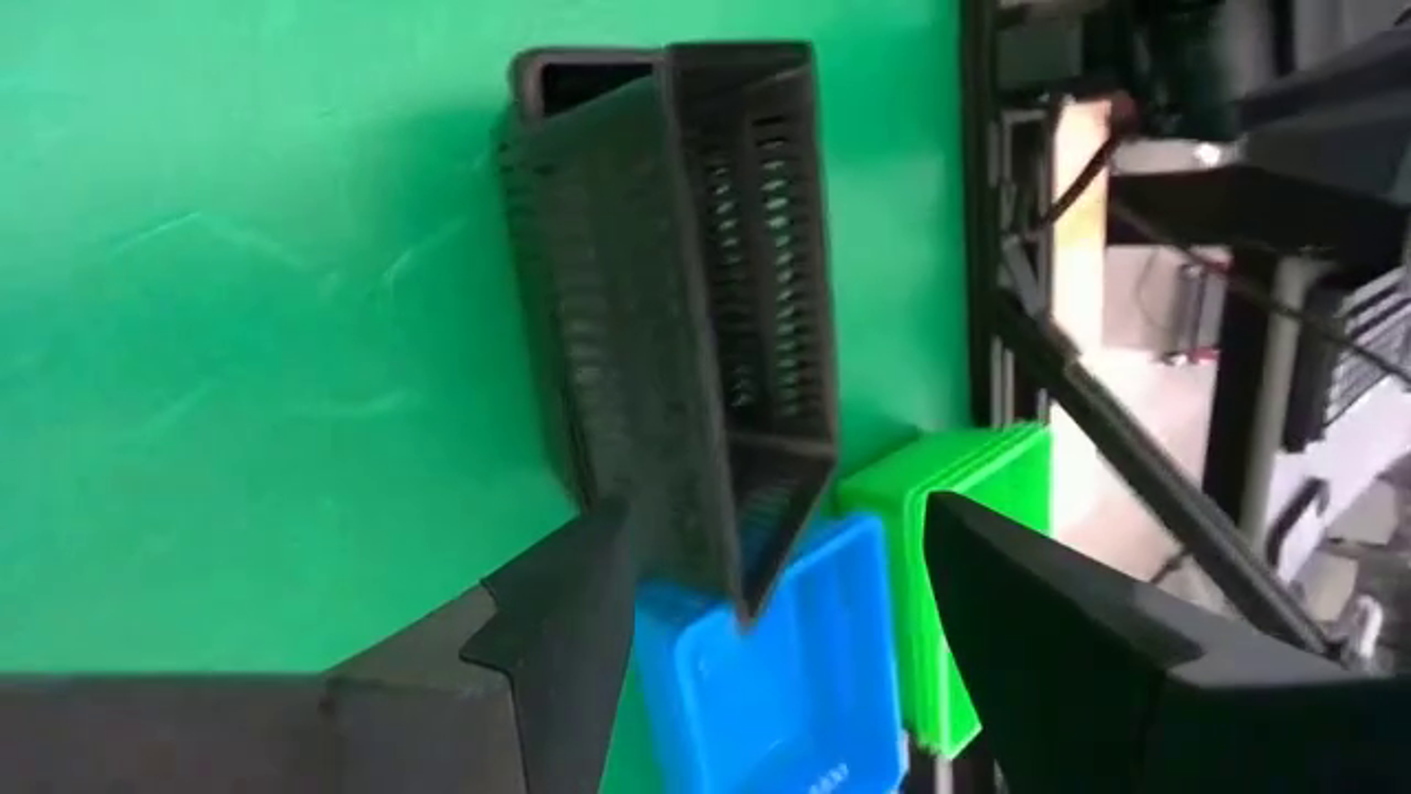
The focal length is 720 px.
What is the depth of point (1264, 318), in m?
0.667
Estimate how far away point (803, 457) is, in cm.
28.6
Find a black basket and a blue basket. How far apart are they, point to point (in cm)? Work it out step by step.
Black basket: at (664, 195), depth ≈ 17.1 cm
Blue basket: at (772, 698), depth ≈ 37.6 cm
Difference across the image ≈ 21.0 cm
Depth difference = 37.6 − 17.1 = 20.5 cm
Total distance = √(difference across the image² + depth difference²) = √(21.0² + 20.5²) = 29.3 cm
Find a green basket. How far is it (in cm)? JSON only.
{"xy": [986, 464], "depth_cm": 35.7}
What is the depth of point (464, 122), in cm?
23.6
